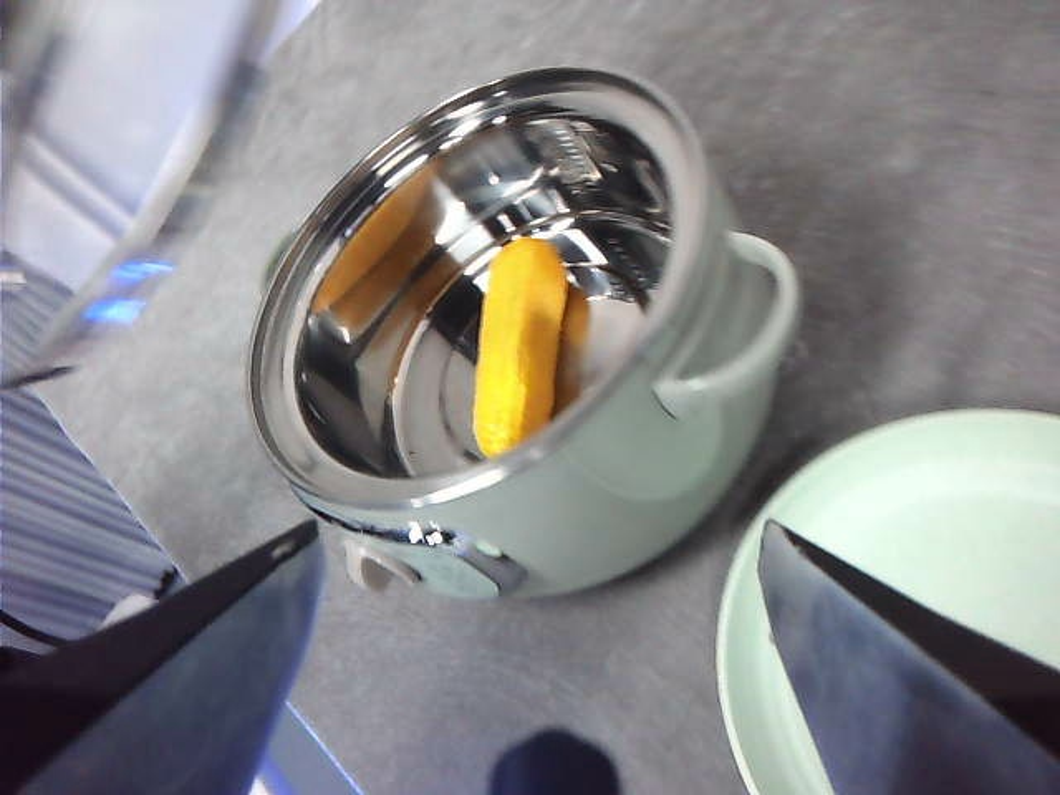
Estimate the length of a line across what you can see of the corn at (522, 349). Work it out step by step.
True span ~ 4.2 cm
Opposite edges: (479, 344), (558, 354)
Span in pixels = sqrt((558 - 479)**2 + (354 - 344)**2) = 80 px
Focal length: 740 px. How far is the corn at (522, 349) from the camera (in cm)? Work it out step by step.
Depth = focal length * true span / span in pixels = 740 * 4.2 / 80 = 38.9 cm
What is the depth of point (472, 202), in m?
0.41
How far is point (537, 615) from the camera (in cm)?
39.2
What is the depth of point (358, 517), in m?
0.30
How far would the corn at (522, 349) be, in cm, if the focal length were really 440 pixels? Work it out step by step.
Depth = focal length * true span / span in pixels = 440 * 4.2 / 80 = 23.1 cm
